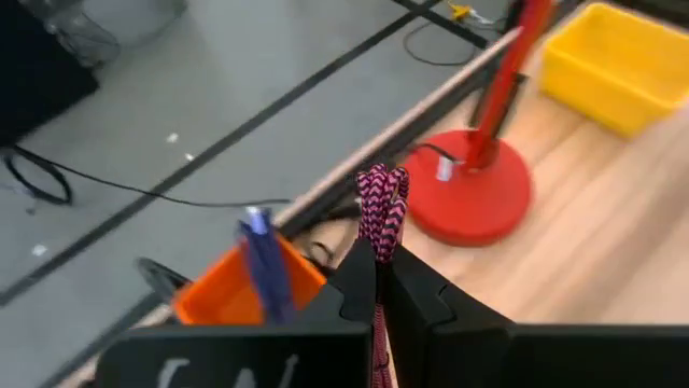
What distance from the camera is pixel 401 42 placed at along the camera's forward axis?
72.10 inches

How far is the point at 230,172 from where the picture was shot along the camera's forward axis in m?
1.548

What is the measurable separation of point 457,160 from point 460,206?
0.165ft

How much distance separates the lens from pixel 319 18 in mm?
2023

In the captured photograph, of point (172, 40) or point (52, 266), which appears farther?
point (172, 40)

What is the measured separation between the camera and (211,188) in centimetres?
152.1

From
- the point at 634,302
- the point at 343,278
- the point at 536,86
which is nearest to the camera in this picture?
the point at 343,278

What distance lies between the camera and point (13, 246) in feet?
4.940

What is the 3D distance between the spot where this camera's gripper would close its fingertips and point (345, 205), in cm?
30.5

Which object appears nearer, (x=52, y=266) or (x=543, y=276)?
(x=543, y=276)

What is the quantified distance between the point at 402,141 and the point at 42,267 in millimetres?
1705

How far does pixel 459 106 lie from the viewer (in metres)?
0.479

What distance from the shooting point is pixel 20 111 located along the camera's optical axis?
5.802 ft

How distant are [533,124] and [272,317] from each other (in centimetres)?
39.5

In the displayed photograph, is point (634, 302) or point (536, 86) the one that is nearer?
point (634, 302)

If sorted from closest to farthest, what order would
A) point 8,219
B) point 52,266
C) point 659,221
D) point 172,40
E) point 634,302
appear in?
point 634,302 < point 659,221 < point 52,266 < point 8,219 < point 172,40

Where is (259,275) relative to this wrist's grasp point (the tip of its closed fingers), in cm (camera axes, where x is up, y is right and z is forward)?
(-5.2, -9.0, 20.7)

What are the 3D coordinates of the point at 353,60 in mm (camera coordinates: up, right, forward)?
(709, 32, 1809)

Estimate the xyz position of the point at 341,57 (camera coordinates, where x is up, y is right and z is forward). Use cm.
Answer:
(73.4, -3.0, 183.0)

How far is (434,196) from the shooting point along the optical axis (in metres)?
0.390

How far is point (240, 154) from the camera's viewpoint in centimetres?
159.4

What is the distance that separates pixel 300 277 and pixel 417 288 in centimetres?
28.0

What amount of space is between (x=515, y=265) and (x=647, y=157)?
0.217 meters

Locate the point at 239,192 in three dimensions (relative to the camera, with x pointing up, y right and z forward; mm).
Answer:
(21, -461, 1489)

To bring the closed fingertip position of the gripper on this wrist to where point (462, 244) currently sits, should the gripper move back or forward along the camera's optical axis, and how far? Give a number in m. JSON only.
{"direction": "forward", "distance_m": 0.268}

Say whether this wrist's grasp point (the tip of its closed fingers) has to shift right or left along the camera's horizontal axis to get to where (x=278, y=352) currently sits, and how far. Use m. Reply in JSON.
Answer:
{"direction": "left", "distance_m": 0.017}

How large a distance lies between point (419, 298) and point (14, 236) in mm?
2094
